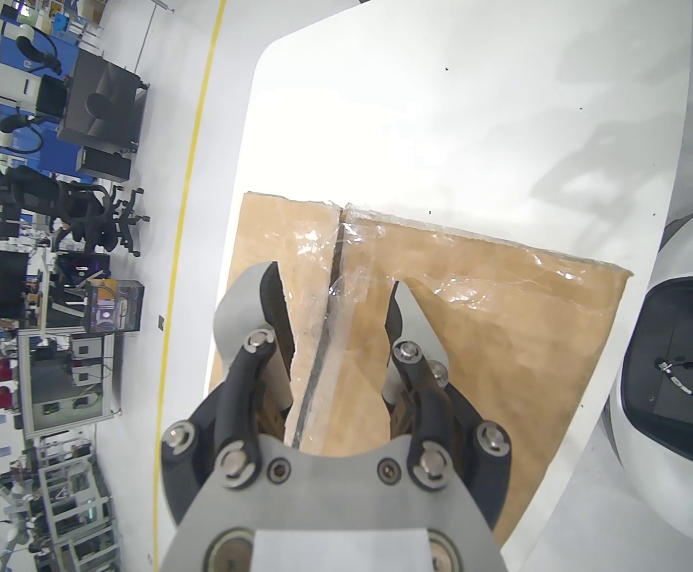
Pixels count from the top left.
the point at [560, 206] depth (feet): 0.7
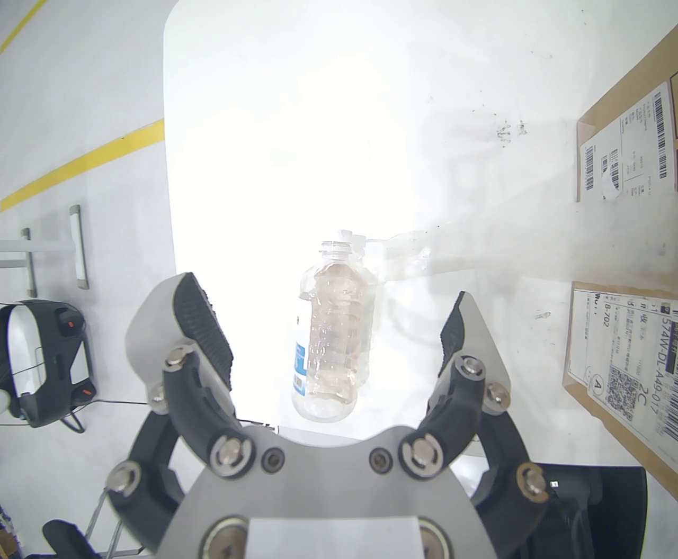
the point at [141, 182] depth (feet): 3.9
